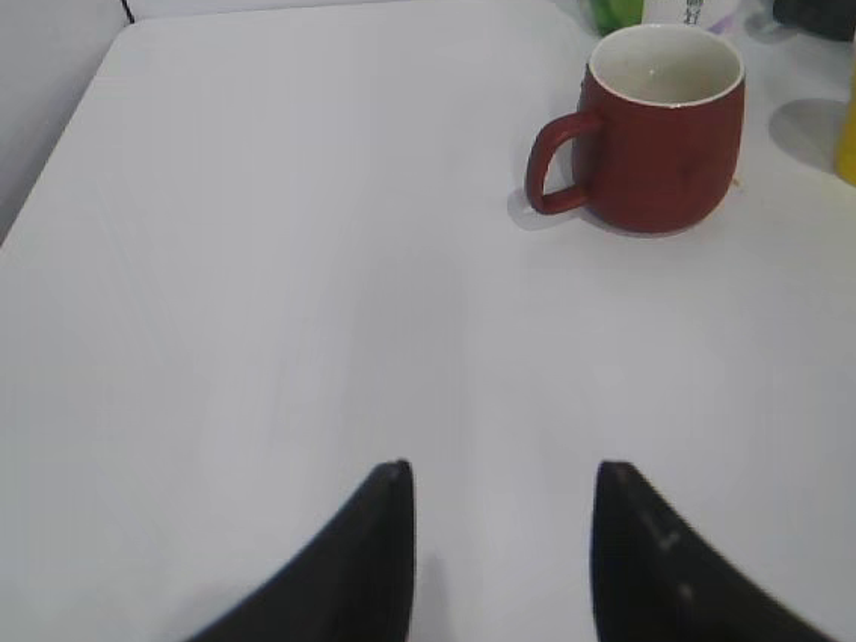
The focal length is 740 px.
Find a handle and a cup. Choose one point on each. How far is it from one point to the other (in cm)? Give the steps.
Handle: at (565, 129), depth: about 37.7 cm
Cup: at (655, 123), depth: about 35.7 cm
Difference in the image plane: about 4.1 cm
Depth difference = 37.7 - 35.7 = 2.0 cm
Distance = sqrt(difference in the image plane^2 + depth difference^2) = sqrt(4.1^2 + 2.0^2) = 4.6 cm
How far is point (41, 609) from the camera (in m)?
0.287
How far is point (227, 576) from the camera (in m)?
0.293
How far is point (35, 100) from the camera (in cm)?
52.8
